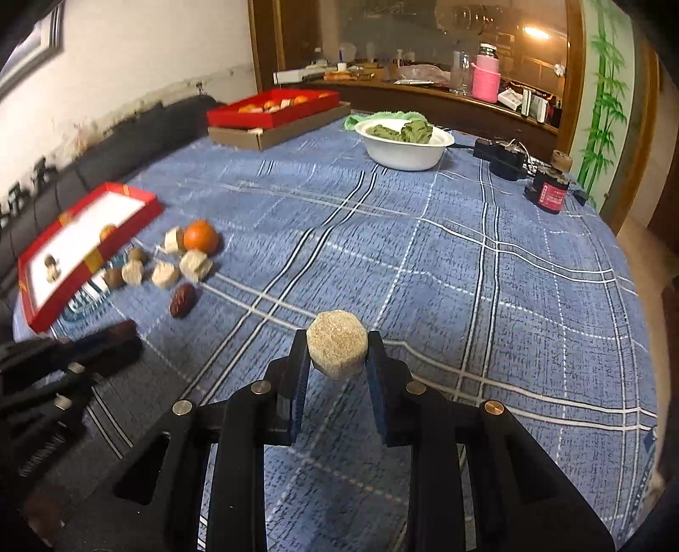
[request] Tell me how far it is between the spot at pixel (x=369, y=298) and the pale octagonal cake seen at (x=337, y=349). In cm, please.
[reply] 9.3
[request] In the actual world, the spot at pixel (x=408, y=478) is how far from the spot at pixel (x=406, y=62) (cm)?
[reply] 118.0
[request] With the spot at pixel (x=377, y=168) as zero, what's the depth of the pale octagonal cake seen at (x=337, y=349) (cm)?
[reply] -24.5
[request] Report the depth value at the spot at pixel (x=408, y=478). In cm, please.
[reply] 10.3
